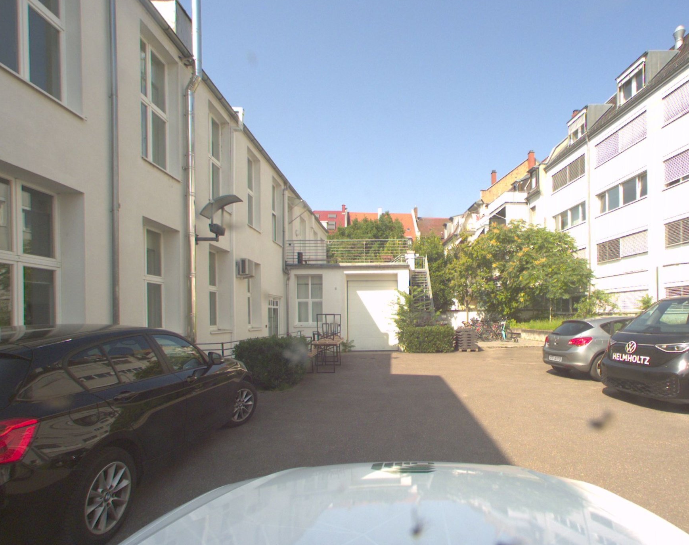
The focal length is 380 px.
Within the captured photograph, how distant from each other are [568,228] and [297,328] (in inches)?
801

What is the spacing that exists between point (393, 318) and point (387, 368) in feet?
22.8

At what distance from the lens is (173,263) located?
9.80 m

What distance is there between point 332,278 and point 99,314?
11648 mm

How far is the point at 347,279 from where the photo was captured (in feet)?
61.4

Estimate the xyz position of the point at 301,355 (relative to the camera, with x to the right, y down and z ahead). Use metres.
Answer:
(-0.91, 1.83, 8.59)

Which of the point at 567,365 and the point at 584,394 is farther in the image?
the point at 567,365

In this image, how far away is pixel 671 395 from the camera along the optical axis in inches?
196

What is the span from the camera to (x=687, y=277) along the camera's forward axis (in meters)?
15.6

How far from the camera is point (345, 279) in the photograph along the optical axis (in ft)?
59.5

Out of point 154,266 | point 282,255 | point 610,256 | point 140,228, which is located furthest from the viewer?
point 610,256

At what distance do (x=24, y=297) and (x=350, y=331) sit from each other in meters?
13.4

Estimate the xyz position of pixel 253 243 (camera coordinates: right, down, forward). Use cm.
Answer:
(-316, -98, 1464)

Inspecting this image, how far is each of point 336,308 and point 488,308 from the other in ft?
42.0

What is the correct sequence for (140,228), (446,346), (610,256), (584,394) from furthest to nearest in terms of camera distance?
(610,256) > (446,346) > (140,228) > (584,394)

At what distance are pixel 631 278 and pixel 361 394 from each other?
776 inches

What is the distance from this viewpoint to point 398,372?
9923mm

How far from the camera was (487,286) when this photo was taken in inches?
903

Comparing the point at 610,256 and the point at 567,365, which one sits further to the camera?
the point at 610,256

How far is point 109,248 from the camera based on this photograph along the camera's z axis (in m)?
7.52

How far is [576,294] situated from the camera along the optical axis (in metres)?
24.2

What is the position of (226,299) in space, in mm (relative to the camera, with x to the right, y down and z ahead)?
(-3531, 859, 12464)

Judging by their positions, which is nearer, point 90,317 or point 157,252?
point 90,317
